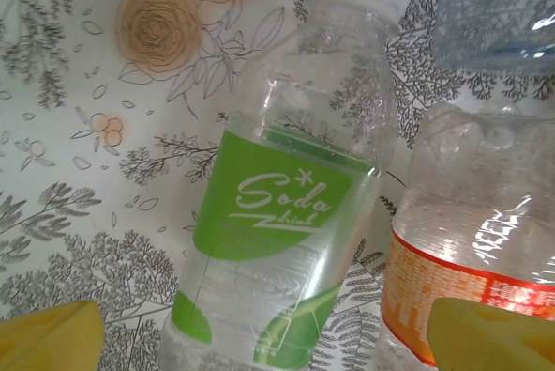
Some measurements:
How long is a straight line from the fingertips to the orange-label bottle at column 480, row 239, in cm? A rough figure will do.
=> About 7 centimetres.
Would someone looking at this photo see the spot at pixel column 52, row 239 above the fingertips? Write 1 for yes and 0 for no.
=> 1.
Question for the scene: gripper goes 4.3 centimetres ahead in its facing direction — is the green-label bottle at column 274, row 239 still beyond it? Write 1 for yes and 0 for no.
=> 0
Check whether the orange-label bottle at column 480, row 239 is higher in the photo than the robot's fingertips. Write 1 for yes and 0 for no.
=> 1.
